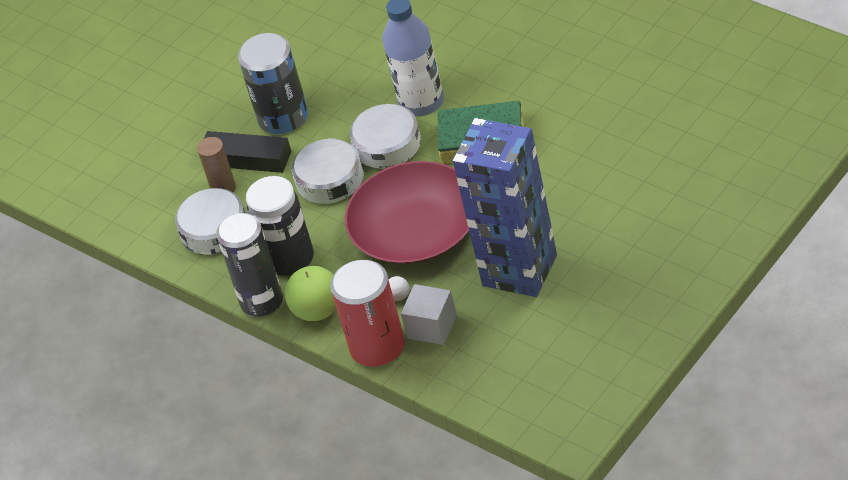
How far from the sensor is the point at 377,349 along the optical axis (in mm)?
3185

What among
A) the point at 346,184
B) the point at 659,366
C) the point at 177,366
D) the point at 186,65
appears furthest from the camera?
the point at 177,366

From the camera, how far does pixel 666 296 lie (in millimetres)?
3210

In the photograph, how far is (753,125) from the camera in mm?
3365

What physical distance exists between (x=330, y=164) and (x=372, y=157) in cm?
5.3

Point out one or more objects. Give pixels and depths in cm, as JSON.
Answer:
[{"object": "bottle", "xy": [411, 60], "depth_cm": 339.9}, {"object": "jar", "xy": [281, 223], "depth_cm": 325.7}]

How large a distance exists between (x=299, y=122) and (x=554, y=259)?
0.413 meters

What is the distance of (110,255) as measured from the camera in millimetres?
3407

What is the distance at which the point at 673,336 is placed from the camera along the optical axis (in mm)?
3169

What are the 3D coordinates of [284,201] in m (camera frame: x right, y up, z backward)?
(-0.163, 0.045, -3.247)

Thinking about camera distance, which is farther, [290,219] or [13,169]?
[13,169]

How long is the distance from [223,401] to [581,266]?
1.086 m

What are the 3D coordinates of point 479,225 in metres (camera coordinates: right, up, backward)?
(0.064, 0.017, -3.179)

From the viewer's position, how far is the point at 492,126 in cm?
313.1

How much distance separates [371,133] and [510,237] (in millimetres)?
321

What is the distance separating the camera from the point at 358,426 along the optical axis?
413.1 centimetres

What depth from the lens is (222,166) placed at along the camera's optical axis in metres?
3.399
